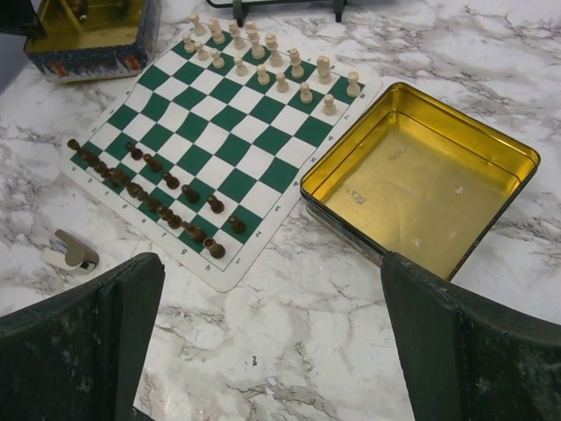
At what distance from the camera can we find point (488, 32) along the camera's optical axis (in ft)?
1.619

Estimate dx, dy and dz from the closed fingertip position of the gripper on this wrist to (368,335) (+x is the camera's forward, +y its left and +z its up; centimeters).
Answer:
(21.7, -8.9, -10.1)

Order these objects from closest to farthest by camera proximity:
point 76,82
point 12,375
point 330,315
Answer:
point 12,375 < point 330,315 < point 76,82

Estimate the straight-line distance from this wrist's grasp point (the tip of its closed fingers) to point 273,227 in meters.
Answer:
0.283

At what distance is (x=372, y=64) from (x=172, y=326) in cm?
41.1

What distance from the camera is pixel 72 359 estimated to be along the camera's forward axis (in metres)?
0.087

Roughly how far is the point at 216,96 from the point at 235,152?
103mm

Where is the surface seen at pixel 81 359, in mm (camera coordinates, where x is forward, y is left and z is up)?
(91, 48, -36)

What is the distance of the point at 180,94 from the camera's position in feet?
1.794

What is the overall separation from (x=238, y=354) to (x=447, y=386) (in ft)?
1.053

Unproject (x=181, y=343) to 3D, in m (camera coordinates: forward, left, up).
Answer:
(0.398, 0.104, -0.139)

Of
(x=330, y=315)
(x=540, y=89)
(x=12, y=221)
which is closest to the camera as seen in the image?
(x=330, y=315)

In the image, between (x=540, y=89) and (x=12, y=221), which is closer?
(x=540, y=89)

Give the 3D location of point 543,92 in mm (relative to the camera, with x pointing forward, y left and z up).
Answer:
(441, -309, 139)

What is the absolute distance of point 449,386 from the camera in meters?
0.088

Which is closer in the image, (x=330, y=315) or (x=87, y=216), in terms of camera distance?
(x=330, y=315)

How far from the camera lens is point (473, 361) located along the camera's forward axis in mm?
76

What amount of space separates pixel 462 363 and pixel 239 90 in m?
0.499

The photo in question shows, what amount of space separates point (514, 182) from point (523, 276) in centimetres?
9.9

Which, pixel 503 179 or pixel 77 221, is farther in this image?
pixel 77 221

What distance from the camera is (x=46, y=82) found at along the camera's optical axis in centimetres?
62.0

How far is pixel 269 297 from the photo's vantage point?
1.313ft

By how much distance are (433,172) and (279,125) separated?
0.197 meters

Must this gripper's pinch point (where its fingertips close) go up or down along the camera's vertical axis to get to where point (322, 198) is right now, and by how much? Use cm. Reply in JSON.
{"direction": "up", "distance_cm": 3.3}

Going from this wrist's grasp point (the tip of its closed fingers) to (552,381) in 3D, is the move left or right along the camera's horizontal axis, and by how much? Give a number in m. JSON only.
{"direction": "right", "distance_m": 0.043}

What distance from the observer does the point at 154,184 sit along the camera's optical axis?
0.489 meters

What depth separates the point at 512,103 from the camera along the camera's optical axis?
1.450 feet
